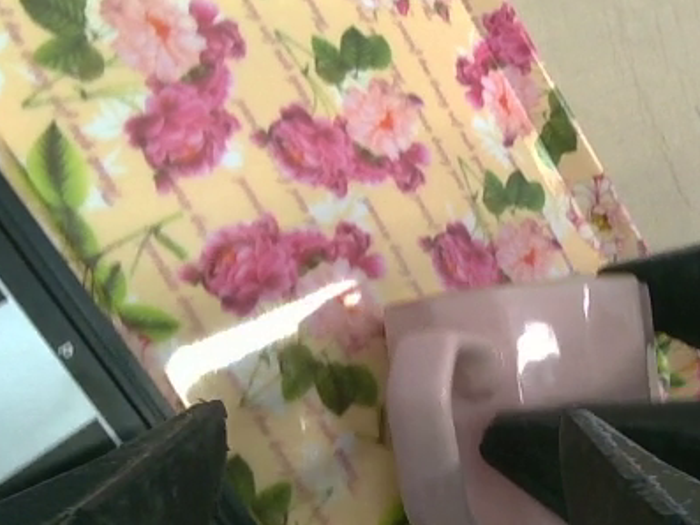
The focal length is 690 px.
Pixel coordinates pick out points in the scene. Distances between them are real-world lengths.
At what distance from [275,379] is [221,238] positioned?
0.157ft

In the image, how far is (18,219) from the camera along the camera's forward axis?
0.18 metres

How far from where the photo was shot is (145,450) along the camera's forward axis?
11.5 centimetres

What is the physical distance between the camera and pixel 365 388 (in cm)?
23.3

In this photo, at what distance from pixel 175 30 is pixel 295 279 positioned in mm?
90

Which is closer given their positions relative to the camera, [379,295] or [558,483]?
[558,483]

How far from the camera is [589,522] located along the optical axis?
11.6cm

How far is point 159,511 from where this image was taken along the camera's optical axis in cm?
11.3

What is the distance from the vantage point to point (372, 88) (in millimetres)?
266

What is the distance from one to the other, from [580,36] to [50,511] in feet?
1.08

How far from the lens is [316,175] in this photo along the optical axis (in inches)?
9.64

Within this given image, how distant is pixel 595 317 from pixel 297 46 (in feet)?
0.48

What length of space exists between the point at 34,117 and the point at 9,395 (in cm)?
8.3

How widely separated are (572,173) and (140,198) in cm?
18.5

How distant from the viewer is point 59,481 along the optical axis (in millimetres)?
101

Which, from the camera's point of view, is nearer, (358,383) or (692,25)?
(358,383)

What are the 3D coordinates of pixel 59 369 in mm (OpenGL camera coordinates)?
(-72, -27, -179)

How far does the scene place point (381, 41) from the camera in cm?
27.5

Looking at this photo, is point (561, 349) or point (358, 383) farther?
point (358, 383)

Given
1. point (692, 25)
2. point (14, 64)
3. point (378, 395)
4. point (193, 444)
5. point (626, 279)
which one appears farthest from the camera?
point (692, 25)

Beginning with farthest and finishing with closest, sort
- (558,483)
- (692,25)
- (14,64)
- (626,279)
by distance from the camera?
(692,25), (14,64), (626,279), (558,483)

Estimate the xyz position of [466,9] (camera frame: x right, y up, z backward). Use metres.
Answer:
(0.051, 0.110, -0.303)

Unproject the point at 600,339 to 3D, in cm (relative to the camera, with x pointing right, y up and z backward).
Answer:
(6.6, -2.0, -17.5)
